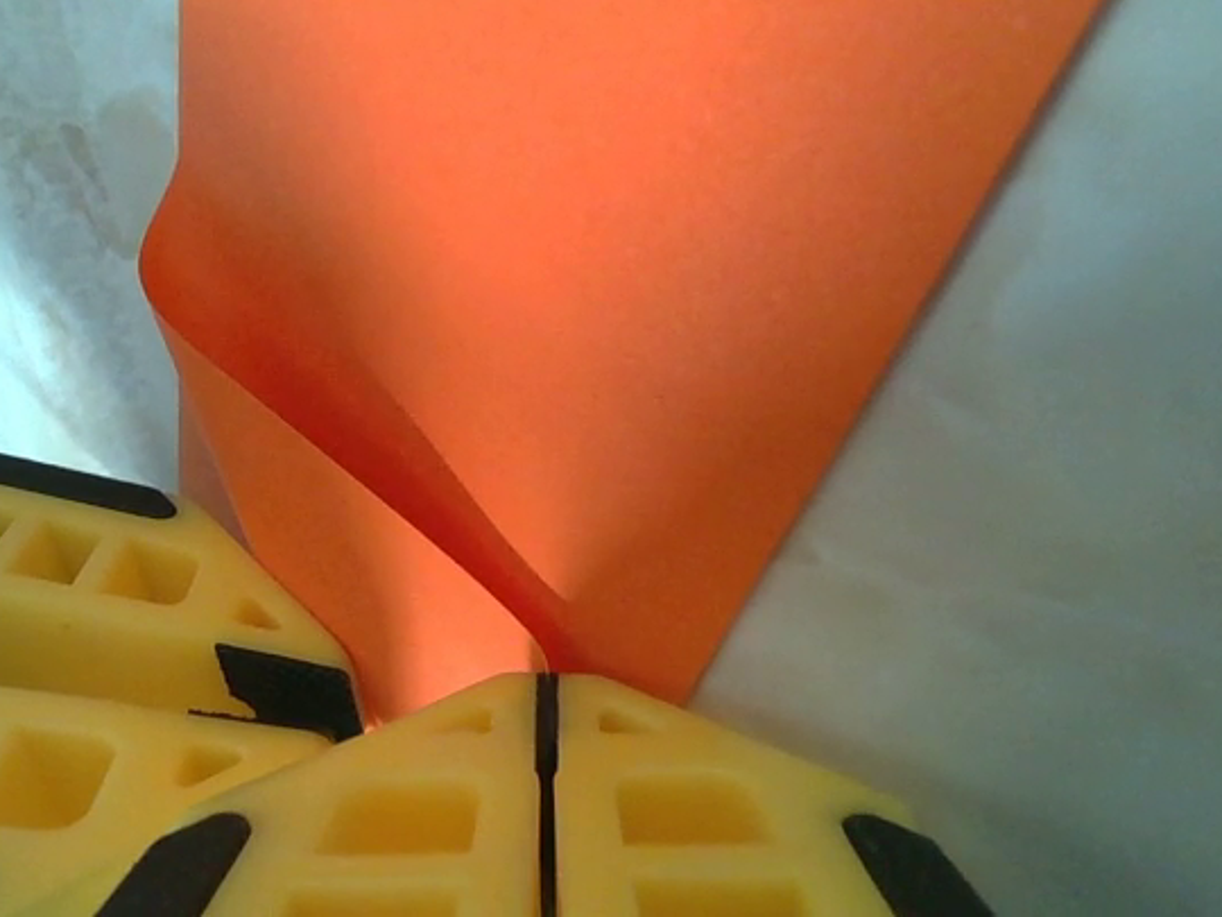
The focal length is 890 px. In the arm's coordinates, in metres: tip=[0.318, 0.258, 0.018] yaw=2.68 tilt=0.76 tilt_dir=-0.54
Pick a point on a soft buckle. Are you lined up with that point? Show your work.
Soft buckle: pixel (342, 440)
Where the gripper would land if it went straight down: (592, 687)
Gap right in the image ≈ -0.040 m
Gap up in the image ≈ 0.017 m
Image right, in the arm's axes = (cos(yaw), sin(yaw)) = (cos(2.68), sin(2.68)) = (-0.895, 0.445)
Image up, in the arm's axes = (-sin(yaw), cos(yaw)) = (-0.445, -0.895)
Move = gap right · image right + gap up · image up = -0.040 · (-0.895, 0.445) + 0.017 · (-0.445, -0.895) = (0.028, -0.033) m
Goal = tip + move = (0.318, 0.258) + (0.028, -0.033) = (0.346, 0.225) m
Length of the move = √(0.028² + (-0.033)²) = 0.043 m
Lined up (within 0.02 m)? 0.043 ≥ 0.02, so no
